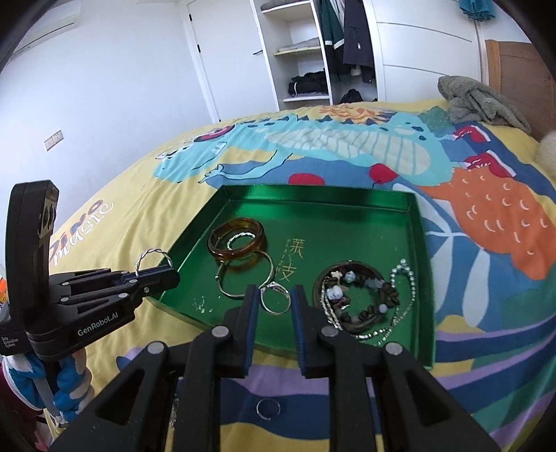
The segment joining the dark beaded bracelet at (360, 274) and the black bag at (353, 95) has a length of one hundred fifty-five centimetres.
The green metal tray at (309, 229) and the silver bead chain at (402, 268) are thirteen centimetres apart.
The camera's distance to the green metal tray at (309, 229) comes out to twenty-eight centimetres.
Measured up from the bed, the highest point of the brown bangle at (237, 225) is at two centimetres.
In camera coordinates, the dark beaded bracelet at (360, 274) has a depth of twenty centimetres.
